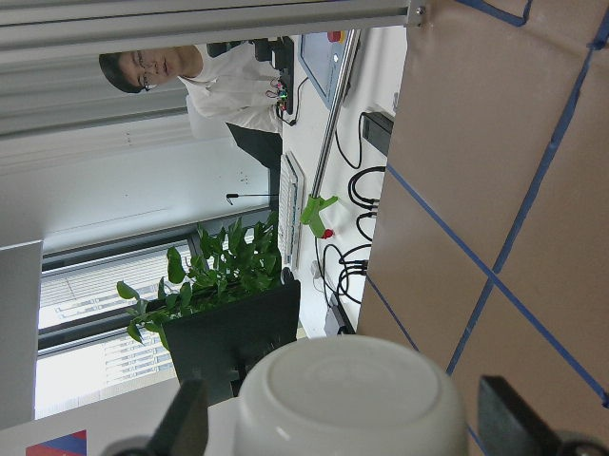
1. Estimate the camera's range to the pale white IKEA cup.
11.3 centimetres.
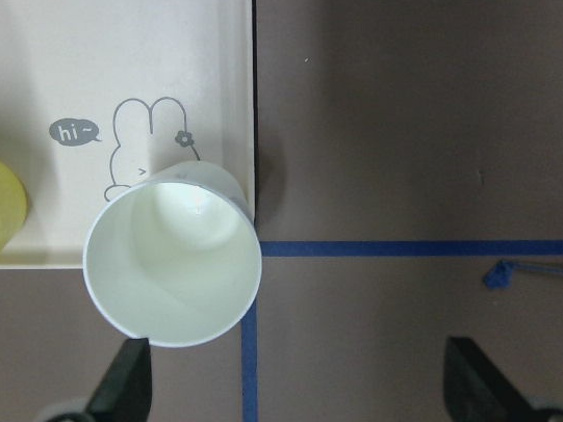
2. Estimate the camera's range to the pale white IKEA cup.
27.9 centimetres.
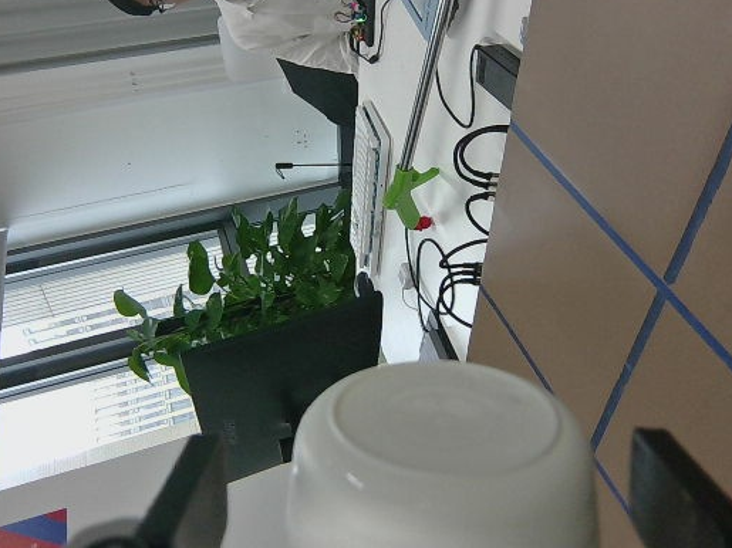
3. Estimate the camera's range to the pale white IKEA cup.
12.0 centimetres.
